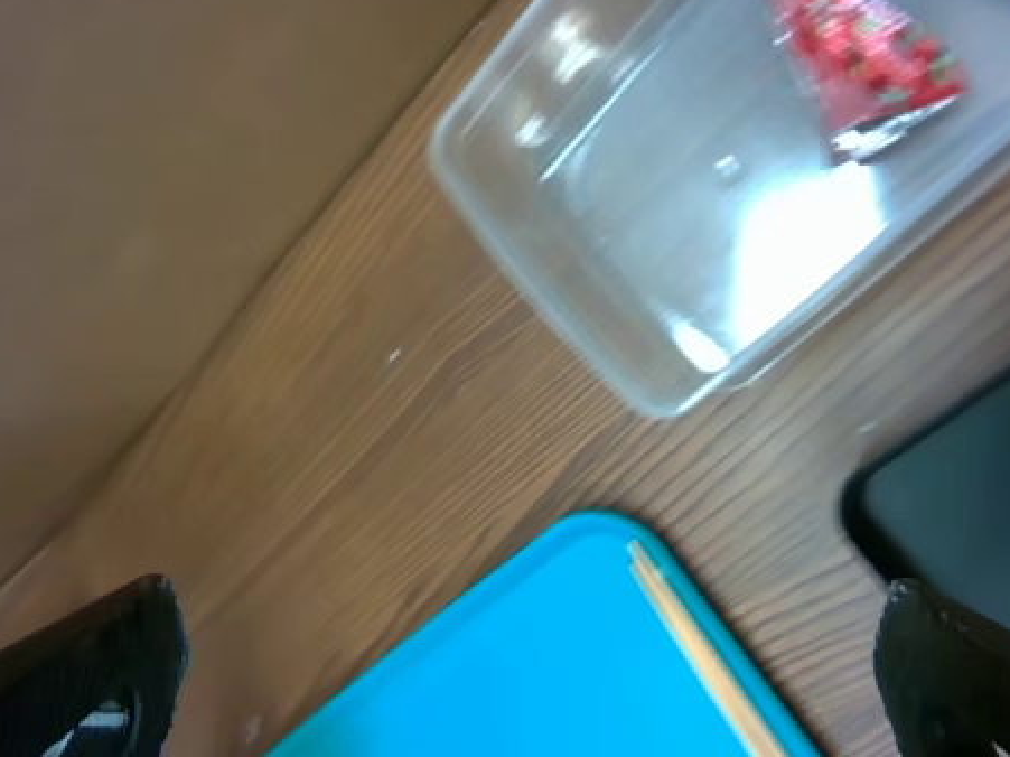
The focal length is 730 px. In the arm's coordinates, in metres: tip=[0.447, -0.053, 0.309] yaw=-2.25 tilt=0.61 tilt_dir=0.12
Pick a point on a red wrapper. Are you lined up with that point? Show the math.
Red wrapper: pixel (887, 77)
Spot straight below the gripper: (807, 407)
Offset right in the image ≈ 0.038 m
Offset up in the image ≈ 0.162 m
Image right, in the arm's axes = (cos(yaw), sin(yaw)) = (cos(-2.25), sin(-2.25)) = (-0.628, -0.778)
Image up, in the arm's axes = (-sin(yaw), cos(yaw)) = (0.778, -0.628)
Move = offset right · image right + offset up · image up = 0.038 · (-0.628, -0.778) + 0.162 · (0.778, -0.628) = (0.102, -0.131) m
New position = tip + move = (0.447, -0.053) + (0.102, -0.131) = (0.549, -0.184) m
Length of the move = √(0.102² + (-0.131)²) = 0.166 m
Lined up (within 0.02 m)? 0.166 ≥ 0.02, so no
